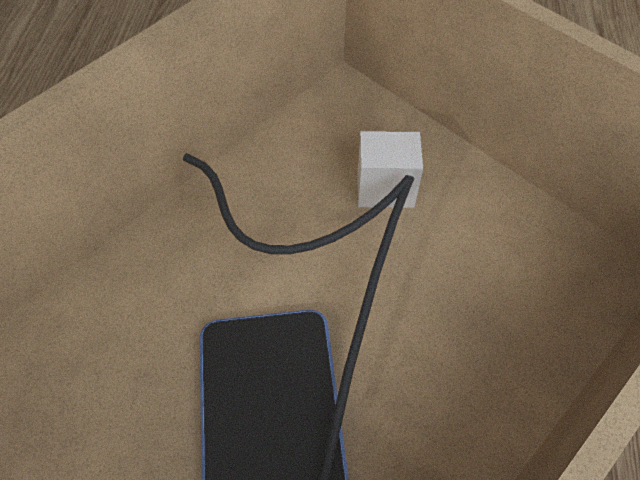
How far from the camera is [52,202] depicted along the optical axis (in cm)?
34.4

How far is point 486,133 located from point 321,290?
16.1 centimetres

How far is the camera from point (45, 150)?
31.8cm

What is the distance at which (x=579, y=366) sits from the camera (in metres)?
0.354

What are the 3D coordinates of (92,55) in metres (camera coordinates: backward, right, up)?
(-0.496, -0.184, 0.149)

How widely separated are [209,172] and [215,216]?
4.7 centimetres

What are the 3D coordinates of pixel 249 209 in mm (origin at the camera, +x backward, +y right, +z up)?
(-413, -48, 21)

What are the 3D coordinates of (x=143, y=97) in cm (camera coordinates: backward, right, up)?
(-34.7, -10.0, 8.1)

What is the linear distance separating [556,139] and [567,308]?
0.105m

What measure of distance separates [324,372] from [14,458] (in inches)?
6.81

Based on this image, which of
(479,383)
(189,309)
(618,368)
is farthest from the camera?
(189,309)

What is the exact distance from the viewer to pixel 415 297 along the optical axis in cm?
37.8

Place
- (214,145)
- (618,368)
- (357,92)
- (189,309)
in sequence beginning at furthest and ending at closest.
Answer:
(357,92)
(214,145)
(189,309)
(618,368)

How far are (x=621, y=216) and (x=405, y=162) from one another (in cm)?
14.0

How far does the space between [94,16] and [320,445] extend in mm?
406

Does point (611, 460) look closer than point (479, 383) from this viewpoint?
Yes

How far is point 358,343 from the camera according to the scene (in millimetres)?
331

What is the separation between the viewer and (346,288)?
0.381 m

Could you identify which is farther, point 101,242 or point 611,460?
point 101,242

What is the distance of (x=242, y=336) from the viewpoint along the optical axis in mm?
356

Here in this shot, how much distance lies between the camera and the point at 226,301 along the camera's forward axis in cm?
37.7

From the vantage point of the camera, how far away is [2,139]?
29.4 cm

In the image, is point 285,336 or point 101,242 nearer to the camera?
point 285,336
